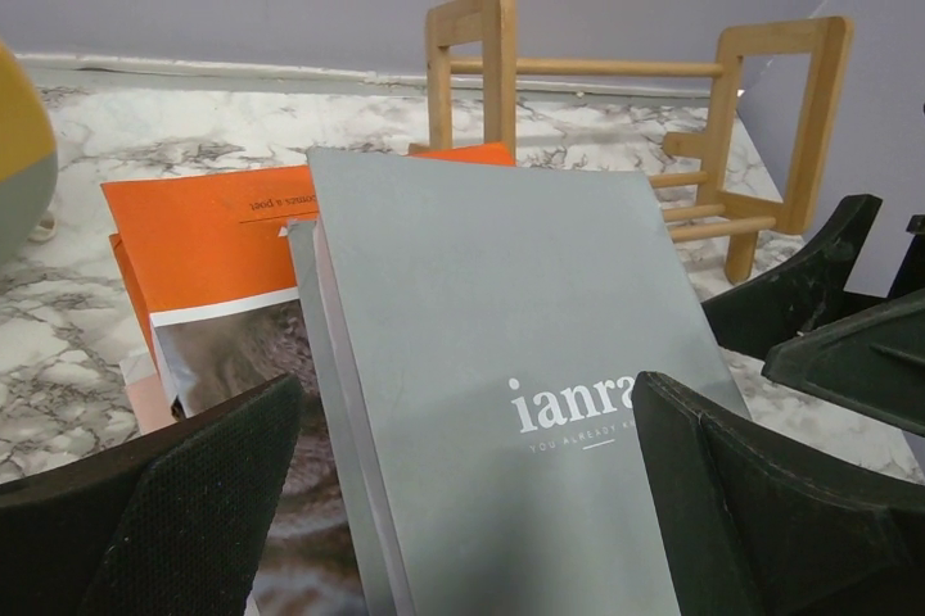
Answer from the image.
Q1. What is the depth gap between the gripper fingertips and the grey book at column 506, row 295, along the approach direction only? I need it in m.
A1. It's 0.047 m.

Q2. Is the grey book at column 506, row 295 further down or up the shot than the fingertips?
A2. In the shot, the grey book at column 506, row 295 appears further up.

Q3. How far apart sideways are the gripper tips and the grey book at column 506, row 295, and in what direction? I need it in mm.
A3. Around 12 mm to the right.

